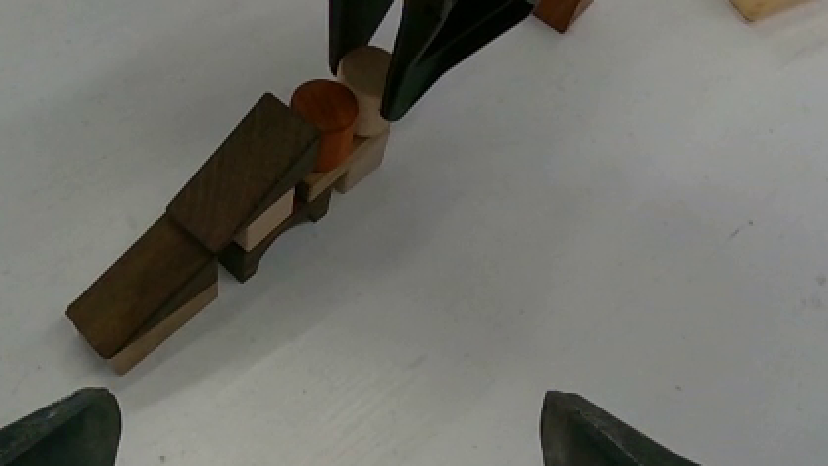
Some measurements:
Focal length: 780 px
How wide is the dark brown block at <264, 155>, so I know how far to open the claw, in millimetres? Roughly is fine. Answer: Something like 32 millimeters.
How long is the dark brown block at <264, 155>, as best you can tell, in millimetres? Roughly is fine. Answer: About 64 millimeters.
What's the camera depth reading for the dark brown block at <264, 155>, in millimetres? Roughly is fine. Answer: Around 315 millimeters.
